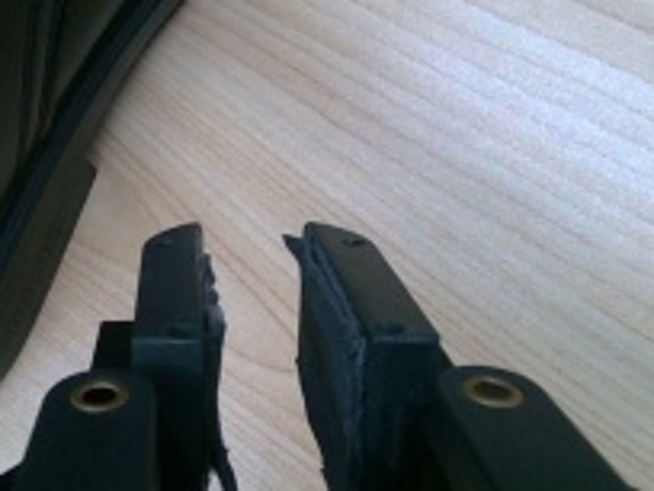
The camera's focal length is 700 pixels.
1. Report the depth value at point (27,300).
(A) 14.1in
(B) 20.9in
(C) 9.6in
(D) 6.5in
(D) 6.5in
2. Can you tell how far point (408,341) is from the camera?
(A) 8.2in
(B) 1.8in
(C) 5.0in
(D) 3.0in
(D) 3.0in
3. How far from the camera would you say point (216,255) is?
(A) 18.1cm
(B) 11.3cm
(A) 18.1cm
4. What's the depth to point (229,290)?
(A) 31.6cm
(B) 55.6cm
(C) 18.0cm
(C) 18.0cm
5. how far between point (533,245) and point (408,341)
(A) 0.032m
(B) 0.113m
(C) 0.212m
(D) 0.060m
(B) 0.113m
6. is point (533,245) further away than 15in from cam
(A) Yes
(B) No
(B) No
